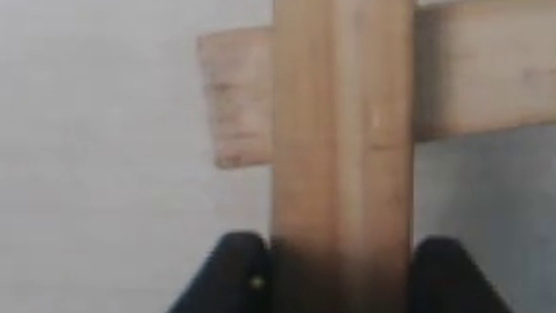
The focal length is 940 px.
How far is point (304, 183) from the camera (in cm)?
10.6
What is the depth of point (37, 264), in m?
0.160
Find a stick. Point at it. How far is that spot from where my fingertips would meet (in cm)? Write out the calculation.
Where the fingertips would meet: pixel (346, 305), depth ≈ 12.0 cm
Stick: pixel (343, 14), depth ≈ 10.5 cm
Ahead = object depth − fingertip depth = 10.5 − 12.0 = -1.5 cm
Right of the fingertips ≈ -0.1 cm
Down from the fingertips ≈ -3.6 cm
Total distance = √(ahead² + right² + down²) = √((-1.5)² + (-0.1)² + (-3.6)²) = 3.9 cm
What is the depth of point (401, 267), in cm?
10.6
